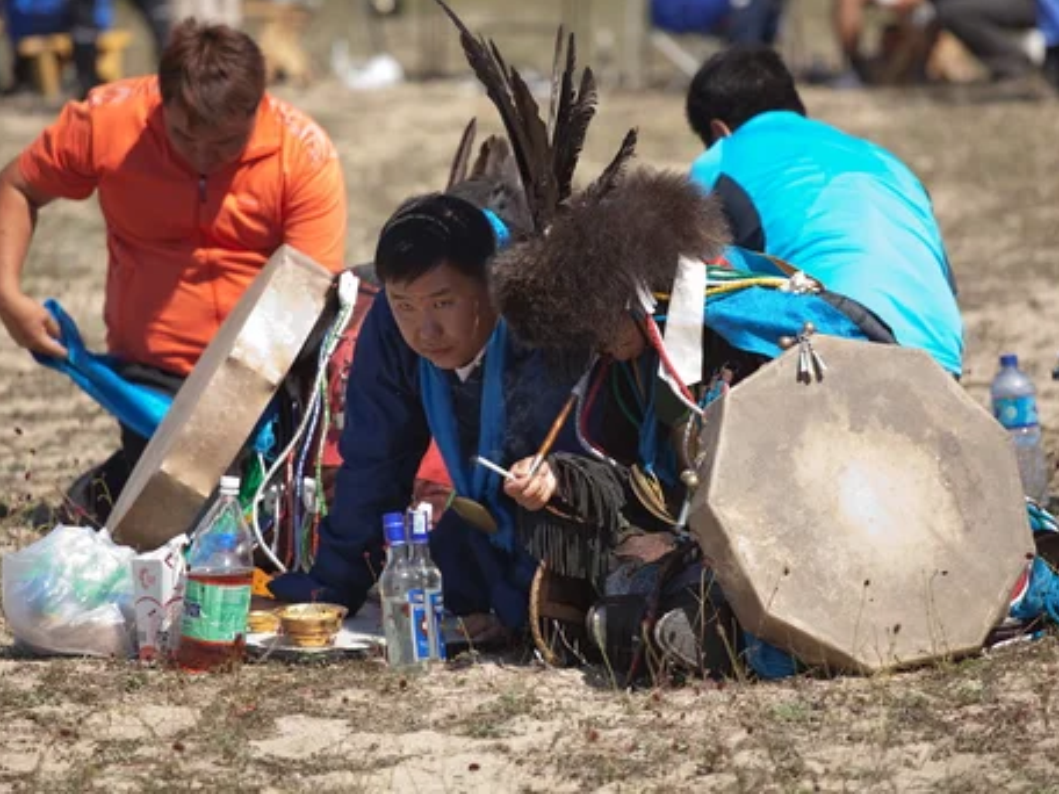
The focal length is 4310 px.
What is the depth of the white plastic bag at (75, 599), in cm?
947.7
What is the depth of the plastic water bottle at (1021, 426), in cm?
1132.8
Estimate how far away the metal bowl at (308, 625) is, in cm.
934.4
